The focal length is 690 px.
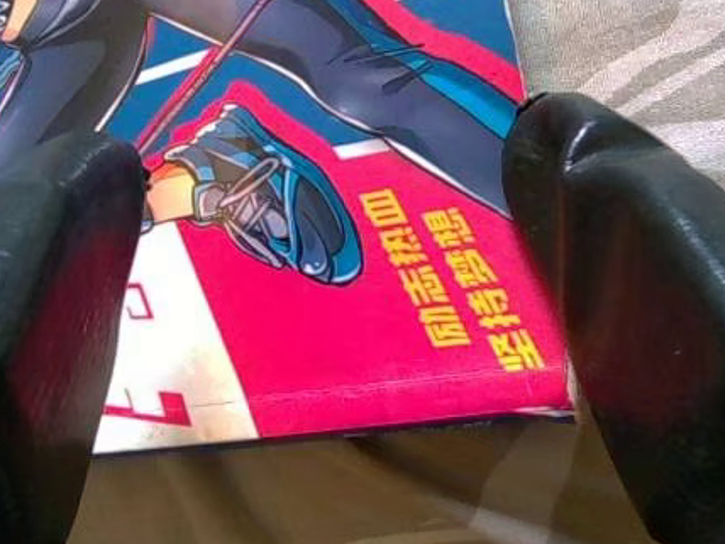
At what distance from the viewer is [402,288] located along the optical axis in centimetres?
10.9

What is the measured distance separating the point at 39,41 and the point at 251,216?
0.219ft

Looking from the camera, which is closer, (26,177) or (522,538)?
(26,177)

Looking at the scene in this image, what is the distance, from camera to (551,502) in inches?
4.39

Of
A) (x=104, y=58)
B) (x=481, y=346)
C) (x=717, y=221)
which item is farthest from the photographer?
(x=104, y=58)

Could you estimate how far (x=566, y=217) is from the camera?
0.08m

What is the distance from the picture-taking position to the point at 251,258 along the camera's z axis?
0.12 m

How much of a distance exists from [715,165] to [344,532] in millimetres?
88

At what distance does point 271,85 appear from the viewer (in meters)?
0.12

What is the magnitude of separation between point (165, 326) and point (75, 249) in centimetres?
5.8

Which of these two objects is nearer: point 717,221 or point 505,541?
point 717,221

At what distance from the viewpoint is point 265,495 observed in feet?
0.42

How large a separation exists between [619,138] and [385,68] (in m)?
0.05

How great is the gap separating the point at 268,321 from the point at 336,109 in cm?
3.9

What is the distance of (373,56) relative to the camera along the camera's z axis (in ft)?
0.38

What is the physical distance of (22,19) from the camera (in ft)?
0.47

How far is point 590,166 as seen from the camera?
0.254 feet

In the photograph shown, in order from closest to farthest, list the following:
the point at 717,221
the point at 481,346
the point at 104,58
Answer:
the point at 717,221 → the point at 481,346 → the point at 104,58

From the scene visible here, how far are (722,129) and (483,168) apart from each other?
0.115ft

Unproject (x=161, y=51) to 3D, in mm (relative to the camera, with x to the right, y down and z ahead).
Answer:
(-40, -43, 130)

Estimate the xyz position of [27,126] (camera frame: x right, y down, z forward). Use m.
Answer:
(-0.071, -0.031, 0.138)

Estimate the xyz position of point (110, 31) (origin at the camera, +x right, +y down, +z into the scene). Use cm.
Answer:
(-5.2, -4.9, 13.3)

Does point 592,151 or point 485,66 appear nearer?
point 592,151
